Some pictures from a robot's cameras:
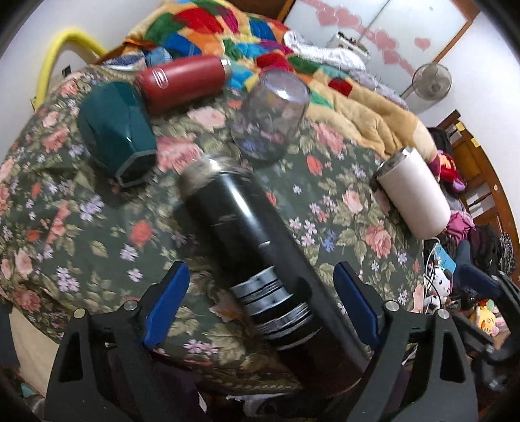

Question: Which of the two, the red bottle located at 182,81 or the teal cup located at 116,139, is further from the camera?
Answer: red bottle

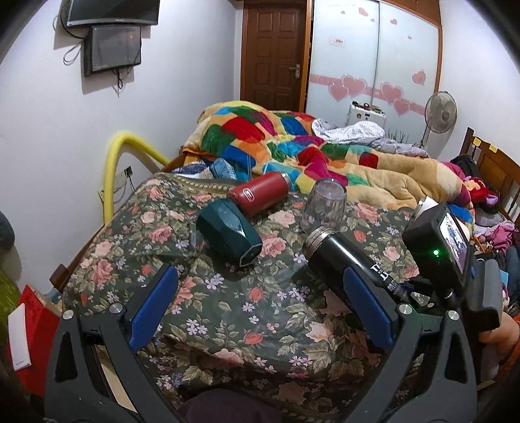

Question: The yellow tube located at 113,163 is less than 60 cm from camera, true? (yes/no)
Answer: No.

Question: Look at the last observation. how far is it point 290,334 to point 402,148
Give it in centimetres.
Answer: 89.3

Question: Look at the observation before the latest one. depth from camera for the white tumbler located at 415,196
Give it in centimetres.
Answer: 22.7

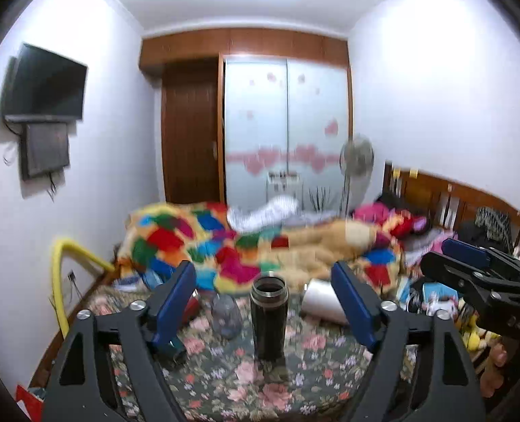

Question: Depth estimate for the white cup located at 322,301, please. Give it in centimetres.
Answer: 43.6

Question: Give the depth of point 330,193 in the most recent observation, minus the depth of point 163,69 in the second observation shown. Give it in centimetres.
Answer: 131.3

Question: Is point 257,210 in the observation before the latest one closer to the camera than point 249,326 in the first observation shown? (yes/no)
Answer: No.

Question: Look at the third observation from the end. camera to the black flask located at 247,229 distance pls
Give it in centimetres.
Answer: 12.5

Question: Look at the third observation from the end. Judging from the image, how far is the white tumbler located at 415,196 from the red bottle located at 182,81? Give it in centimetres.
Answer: 33.8

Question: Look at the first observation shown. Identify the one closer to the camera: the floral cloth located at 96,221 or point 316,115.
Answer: floral cloth located at 96,221

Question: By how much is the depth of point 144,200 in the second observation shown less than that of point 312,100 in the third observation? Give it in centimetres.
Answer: 166.6

